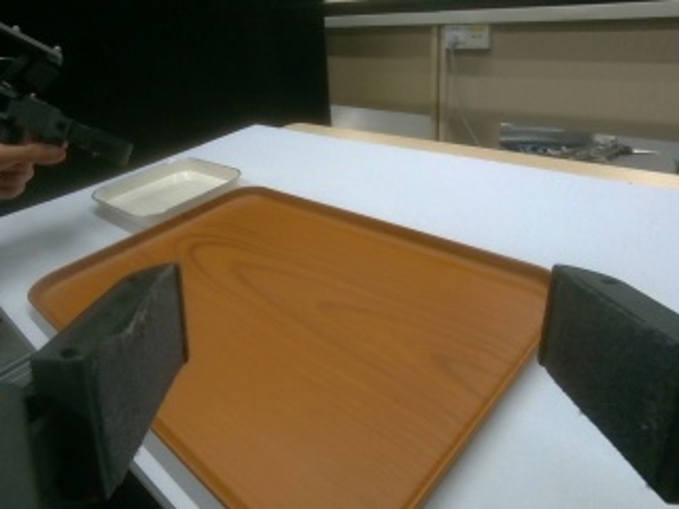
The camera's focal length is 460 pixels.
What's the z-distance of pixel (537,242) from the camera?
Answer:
390 millimetres.
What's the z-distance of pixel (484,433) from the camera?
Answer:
248 millimetres.
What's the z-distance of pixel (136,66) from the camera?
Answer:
796 millimetres.
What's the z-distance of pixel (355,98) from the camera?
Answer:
1434 millimetres.
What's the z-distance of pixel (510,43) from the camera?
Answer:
1127 millimetres.
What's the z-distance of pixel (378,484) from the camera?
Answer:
226 millimetres.
